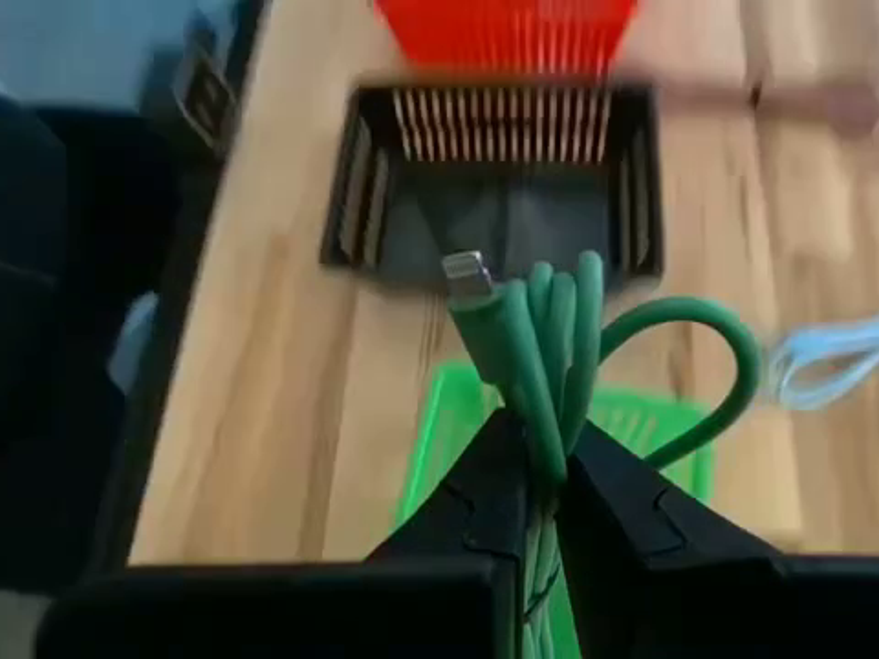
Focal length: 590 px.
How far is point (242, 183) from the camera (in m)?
0.36
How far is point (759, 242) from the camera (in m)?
0.32
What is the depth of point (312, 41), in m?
0.39
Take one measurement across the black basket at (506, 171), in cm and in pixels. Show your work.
Real span ≈ 15.5 cm
Edges: (333, 188), (659, 184)
Span in pixels = √((659 − 333)² + (188 − 184)²) = 326 px
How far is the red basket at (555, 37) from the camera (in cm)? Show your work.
Real span ≈ 13.0 cm
Edges: (396, 37), (621, 37)
Span in pixels = 621 − 396 = 225 px
Depth = focal length × real span / span in pixels = 590 × 13.0 / 225 = 34.1 cm
